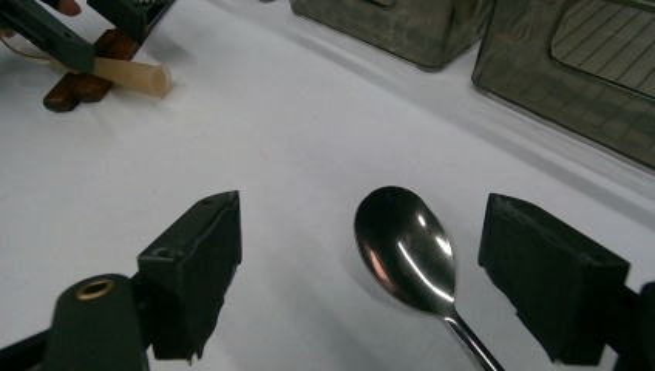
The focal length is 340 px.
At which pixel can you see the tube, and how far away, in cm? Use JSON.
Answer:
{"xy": [135, 74], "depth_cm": 21.8}

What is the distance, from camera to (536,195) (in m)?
0.15

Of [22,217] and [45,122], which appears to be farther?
[45,122]

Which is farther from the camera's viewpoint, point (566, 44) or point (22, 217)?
point (566, 44)

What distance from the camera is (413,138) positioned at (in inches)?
6.94

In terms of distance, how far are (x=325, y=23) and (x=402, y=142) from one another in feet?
0.46

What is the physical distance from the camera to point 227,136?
194 mm

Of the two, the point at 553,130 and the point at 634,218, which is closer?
the point at 634,218

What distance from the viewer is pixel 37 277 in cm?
15.0

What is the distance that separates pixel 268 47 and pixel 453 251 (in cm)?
20.0

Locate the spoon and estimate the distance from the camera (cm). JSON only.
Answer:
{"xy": [405, 248], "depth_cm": 12.7}

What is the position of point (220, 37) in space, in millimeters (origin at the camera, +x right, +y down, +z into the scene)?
(-87, -120, 271)

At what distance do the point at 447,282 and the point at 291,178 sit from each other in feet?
0.28

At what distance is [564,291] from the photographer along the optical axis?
6.6 cm

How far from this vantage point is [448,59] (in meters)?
0.21

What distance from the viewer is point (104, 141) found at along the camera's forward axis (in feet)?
0.67

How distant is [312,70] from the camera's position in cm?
22.6

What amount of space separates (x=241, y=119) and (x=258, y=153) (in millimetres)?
33

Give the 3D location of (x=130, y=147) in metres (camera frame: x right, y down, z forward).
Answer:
(-0.117, -0.022, 0.199)
